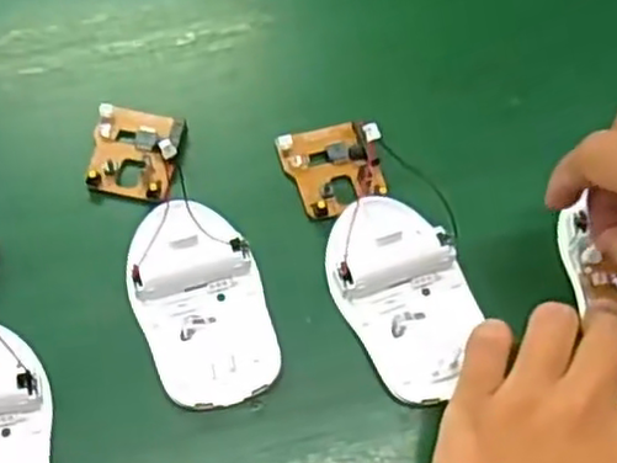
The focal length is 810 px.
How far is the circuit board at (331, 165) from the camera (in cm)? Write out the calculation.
Edge pixels: (278, 156), (380, 137)
True size ≈ 5.1 cm
Size in pixels = sqrt((380 - 278)^2 + (156 - 137)^2) = 104 px
Depth = focal length * true size / size in pixels = 810 * 5.1 / 104 = 39.7 cm
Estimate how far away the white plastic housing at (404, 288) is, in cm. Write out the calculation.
Edge pixels: (343, 210), (452, 391)
True size ≈ 9.5 cm
Size in pixels = sqrt((452 - 343)^2 + (391 - 210)^2) = 211 px
Depth = focal length * true size / size in pixels = 810 * 9.5 / 211 = 36.5 cm
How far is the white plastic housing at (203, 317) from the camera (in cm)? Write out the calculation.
Edge pixels: (161, 204), (237, 404)
True size ≈ 9.6 cm
Size in pixels = sqrt((237 - 161)^2 + (404 - 204)^2) = 214 px
Depth = focal length * true size / size in pixels = 810 * 9.6 / 214 = 36.3 cm
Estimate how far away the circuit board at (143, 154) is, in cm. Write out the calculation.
Edge pixels: (93, 134), (179, 154)
True size ≈ 4.4 cm
Size in pixels = sqrt((179 - 93)^2 + (154 - 134)^2) = 88 px
Depth = focal length * true size / size in pixels = 810 * 4.4 / 88 = 40.5 cm
